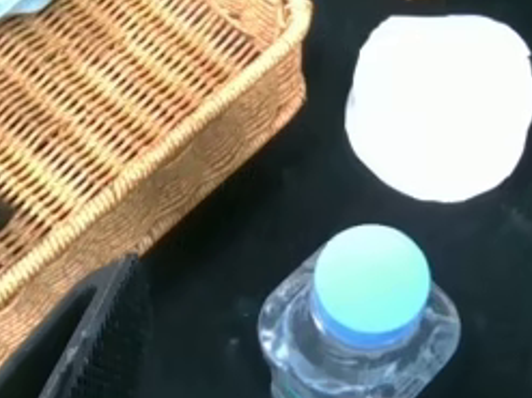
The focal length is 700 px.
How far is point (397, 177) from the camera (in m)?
0.37
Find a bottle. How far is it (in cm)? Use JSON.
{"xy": [358, 328], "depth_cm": 18.3}
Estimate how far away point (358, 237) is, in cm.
18.7
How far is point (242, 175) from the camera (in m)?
0.37
